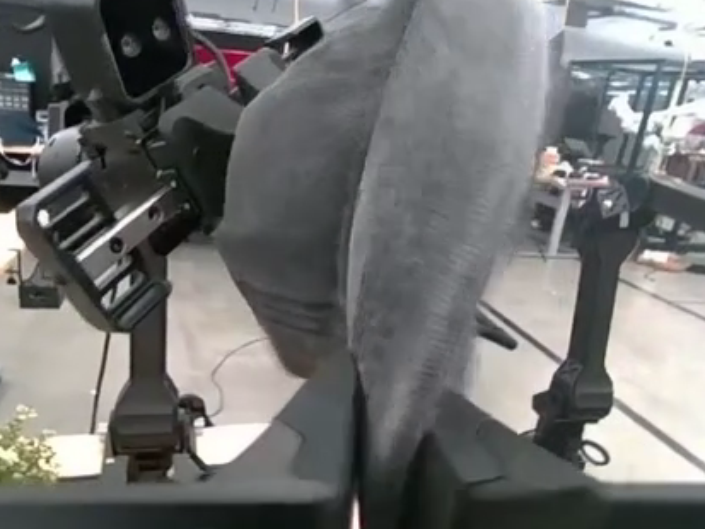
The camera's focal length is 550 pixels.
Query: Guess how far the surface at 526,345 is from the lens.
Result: About 3.566 metres.
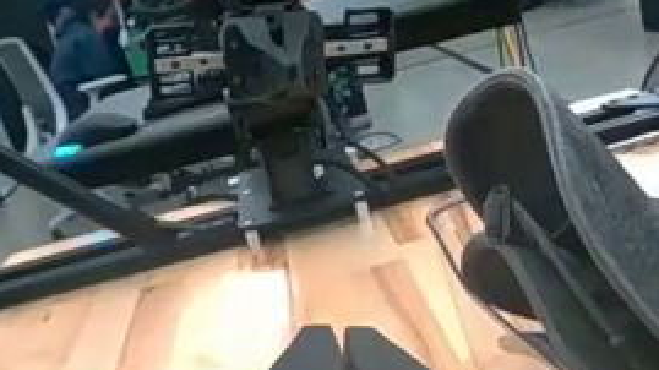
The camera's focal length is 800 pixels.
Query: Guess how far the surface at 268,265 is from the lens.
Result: About 0.697 metres.
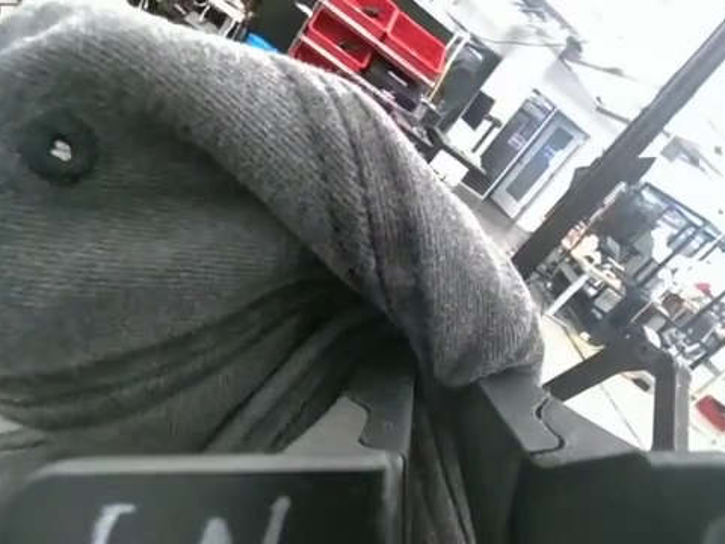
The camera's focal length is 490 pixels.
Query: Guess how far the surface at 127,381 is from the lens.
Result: About 0.099 metres.
